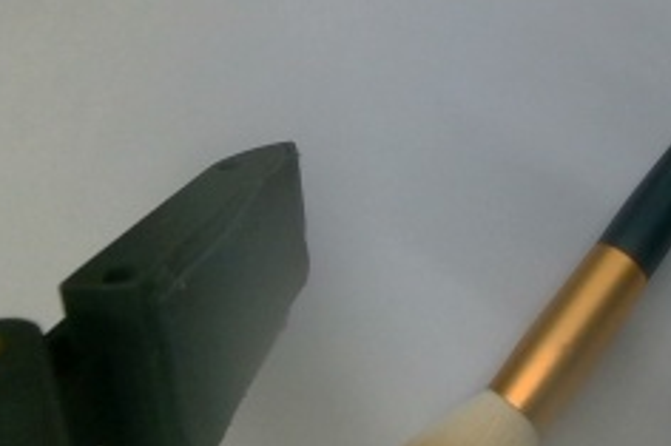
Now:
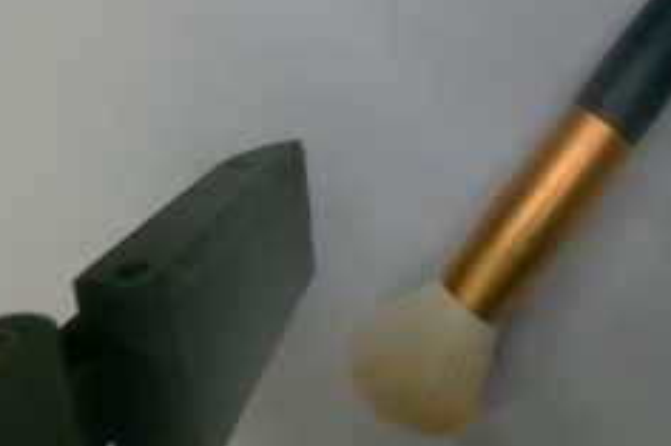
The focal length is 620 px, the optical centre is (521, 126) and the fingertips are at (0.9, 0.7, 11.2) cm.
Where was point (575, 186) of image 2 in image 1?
[602, 306]
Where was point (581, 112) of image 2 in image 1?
[604, 247]
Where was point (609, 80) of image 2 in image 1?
[625, 225]
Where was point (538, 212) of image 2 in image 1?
[572, 326]
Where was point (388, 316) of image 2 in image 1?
[438, 424]
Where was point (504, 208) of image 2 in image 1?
[541, 328]
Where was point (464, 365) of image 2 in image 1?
out of view
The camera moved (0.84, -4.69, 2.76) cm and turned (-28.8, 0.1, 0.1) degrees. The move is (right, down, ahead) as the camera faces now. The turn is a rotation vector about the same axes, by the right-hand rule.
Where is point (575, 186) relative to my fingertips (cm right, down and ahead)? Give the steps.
Same point in image 1: (602, 306)
Lens distortion: small
With the camera's turn undone = (602, 306) rotated by (28.8, -0.1, -0.1) degrees = (600, -13)
Shift in y = -13 - 186 = -199 px
Pixels from centre = -13 - 126 = -139 px
Depth = (focal length * move down - pixels from centre * move ahead) / shift = (620 * (-4.69) - (-139) * 2.76) / (-199) = (-2907.8 - (-383.64)) / (-199) = -2524.16 / (-199) = 12.7 cm
Right of the camera = (x - centre x) * depth / focal length = (575 - 521) * 12.7 / 620 = 1.1 cm
Down from the camera = (y - centre y) * depth / focal length = (186 - 126) * 12.7 / 620 = 1.2 cm
Offset = (right, down, depth) - fingertips = (1.1, 1.2, 12.7) - (0.9, 0.7, 11.2) = (0.2, 0.5, 1.5) cm
Between the fingers? maybe
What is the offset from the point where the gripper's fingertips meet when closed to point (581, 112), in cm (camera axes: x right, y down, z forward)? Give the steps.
Same point in image 1: (604, 247)
Lens distortion: small
With the camera's turn undone = (604, 247) rotated by (28.8, -0.1, -0.1) degrees = (605, -73)
Shift in y = -73 - 112 = -185 px
Pixels from centre = -73 - 126 = -199 px
Depth = (focal length * move down - pixels from centre * move ahead) / shift = (620 * (-4.69) - (-199) * 2.76) / (-185) = (-2907.8 - (-549.24)) / (-185) = -2358.56 / (-185) = 12.7 cm
Right of the camera = (x - centre x) * depth / focal length = (581 - 521) * 12.7 / 620 = 1.2 cm
Down from the camera = (y - centre y) * depth / focal length = (112 - 126) * 12.7 / 620 = -0.3 cm
Offset = (right, down, depth) - fingertips = (1.2, -0.3, 12.7) - (0.9, 0.7, 11.2) = (0.3, -1.0, 1.5) cm
Between the fingers? no
